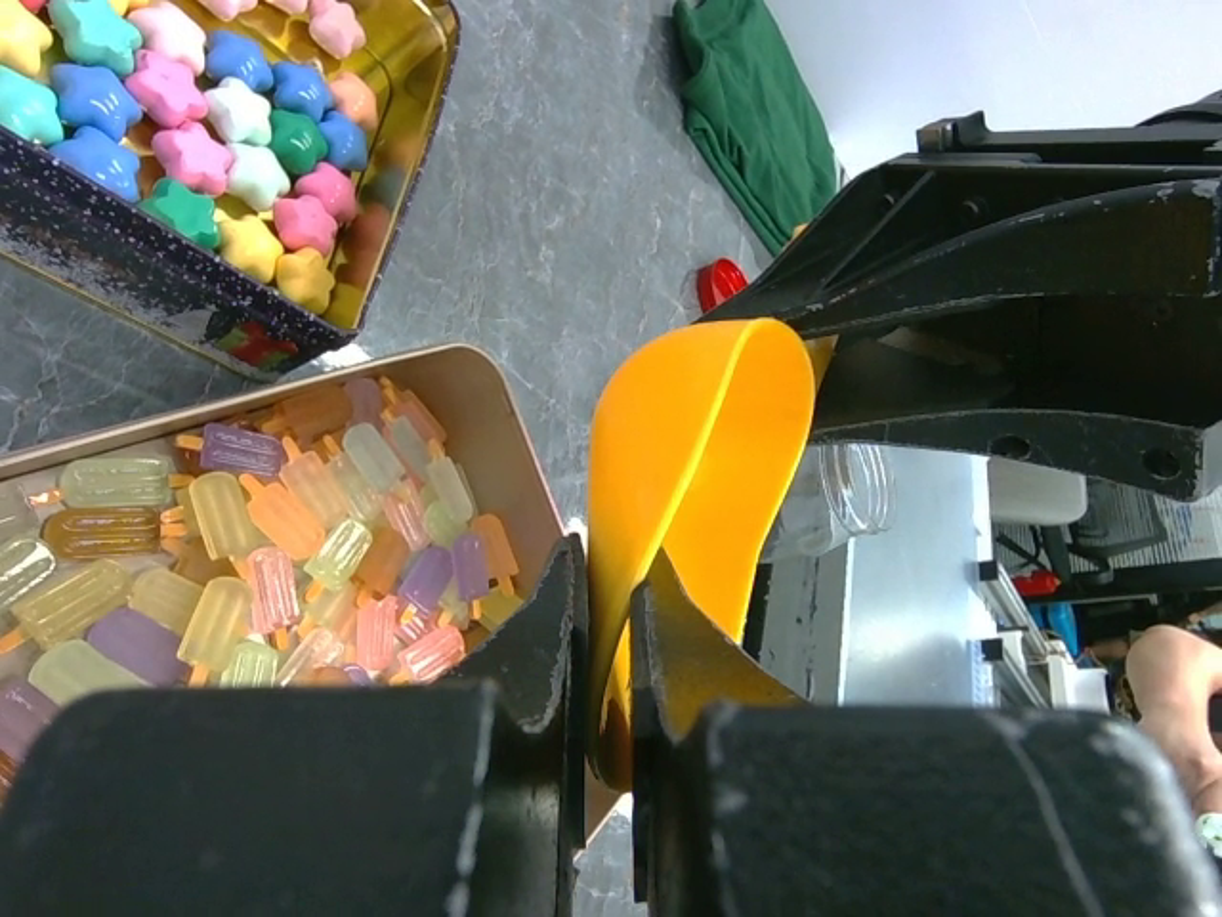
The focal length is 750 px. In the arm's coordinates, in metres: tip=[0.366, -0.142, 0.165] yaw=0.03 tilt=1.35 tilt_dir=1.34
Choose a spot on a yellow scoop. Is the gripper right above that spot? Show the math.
Yellow scoop: pixel (701, 421)
Where the gripper would land: (275, 624)
Gap right in the picture ≈ -0.003 m
Gap up in the picture ≈ 0.020 m
Picture right, in the arm's axes = (cos(yaw), sin(yaw)) = (cos(0.03), sin(0.03)) = (1.000, 0.030)
Picture up, in the arm's axes = (-sin(yaw), cos(yaw)) = (-0.030, 1.000)
Move = gap right · picture right + gap up · picture up = -0.003 · (1.000, 0.030) + 0.020 · (-0.030, 1.000) = (-0.004, 0.020) m
New position = tip + move = (0.366, -0.142) + (-0.004, 0.020) = (0.362, -0.122) m
Distance to move = √((-0.004)² + 0.020²) = 0.02040 m
Lined up (within 0.02 m)? 0.02040 ≥ 0.02, so no
